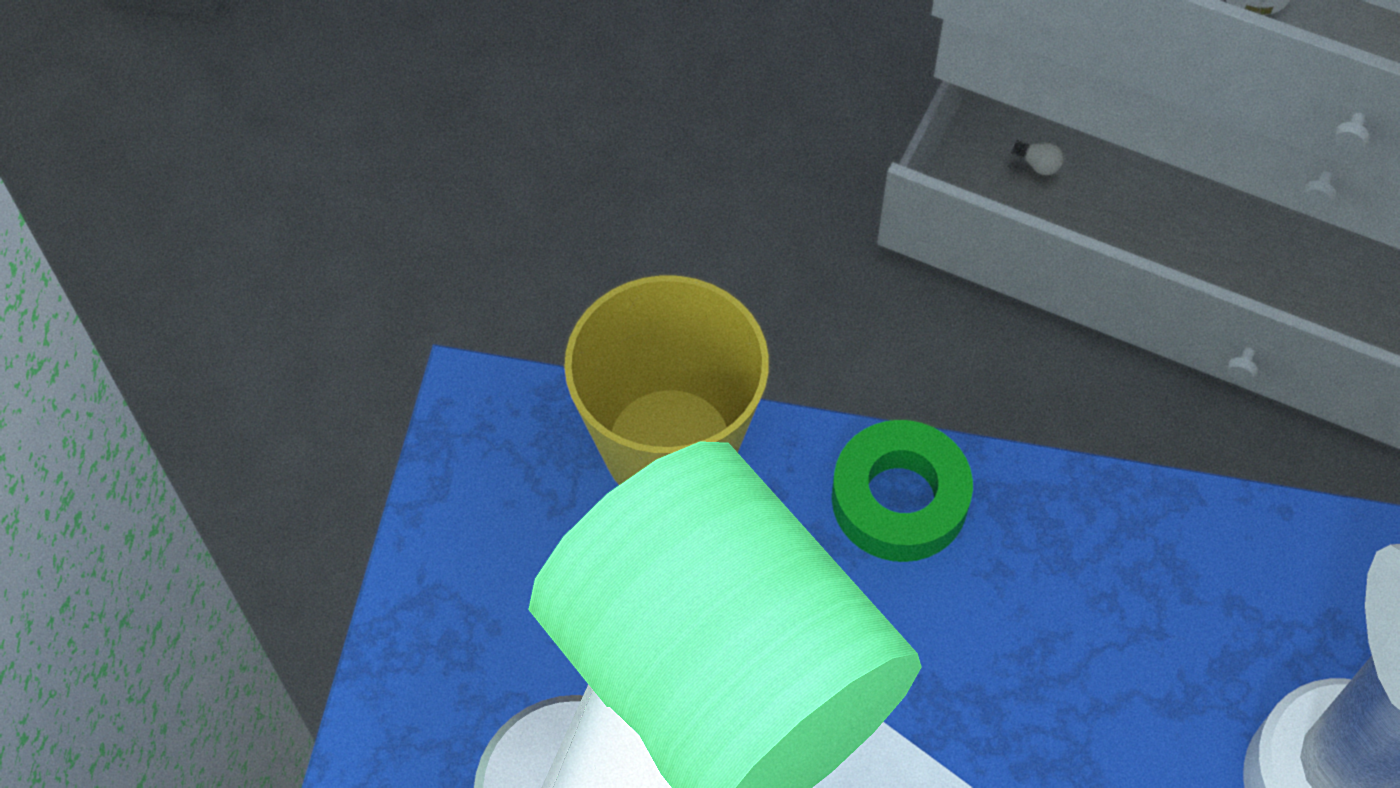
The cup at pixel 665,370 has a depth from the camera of 90.8cm.
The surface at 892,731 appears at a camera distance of 84.2cm.
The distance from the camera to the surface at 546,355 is 191.8cm.
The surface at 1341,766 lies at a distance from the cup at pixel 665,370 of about 34.4cm.
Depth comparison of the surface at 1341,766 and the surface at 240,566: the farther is the surface at 240,566.
